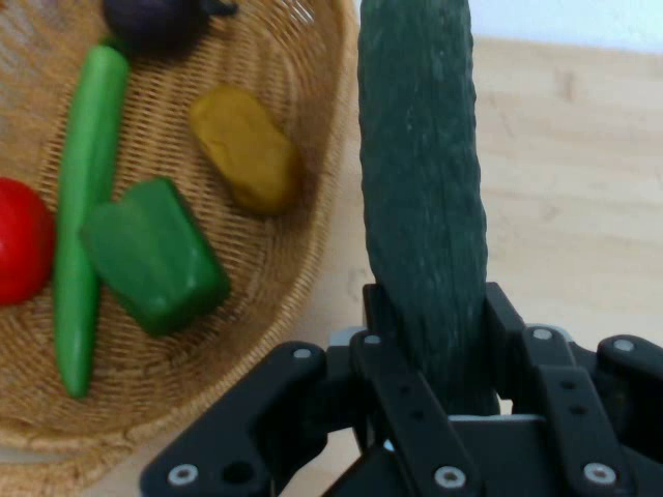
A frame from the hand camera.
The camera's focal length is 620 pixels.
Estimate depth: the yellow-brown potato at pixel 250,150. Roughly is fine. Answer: Its depth is about 37cm.
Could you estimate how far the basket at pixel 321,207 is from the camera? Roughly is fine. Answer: Close to 34cm.
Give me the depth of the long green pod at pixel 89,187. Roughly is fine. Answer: The depth is 40cm.
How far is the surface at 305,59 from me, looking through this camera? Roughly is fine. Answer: Somewhere near 45cm.
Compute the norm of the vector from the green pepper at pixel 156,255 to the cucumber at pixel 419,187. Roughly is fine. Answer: 21cm or so.
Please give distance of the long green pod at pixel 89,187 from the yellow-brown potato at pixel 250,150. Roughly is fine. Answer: Just about 11cm.
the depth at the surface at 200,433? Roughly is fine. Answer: Looks like 11cm.
